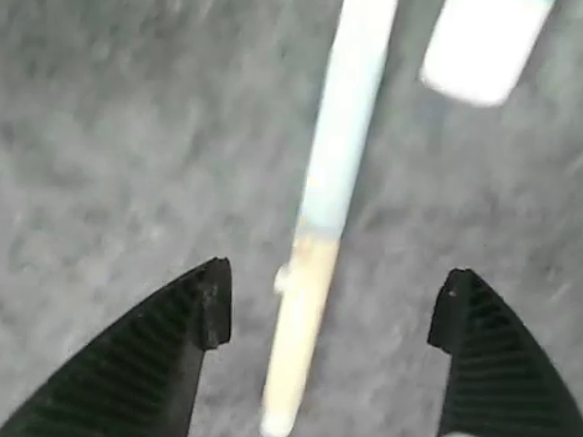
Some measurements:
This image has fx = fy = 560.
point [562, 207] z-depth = 16.4 centimetres
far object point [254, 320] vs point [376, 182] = point [254, 320]
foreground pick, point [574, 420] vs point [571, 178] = point [574, 420]
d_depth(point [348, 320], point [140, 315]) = 7.6 centimetres
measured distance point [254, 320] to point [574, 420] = 11.4 centimetres
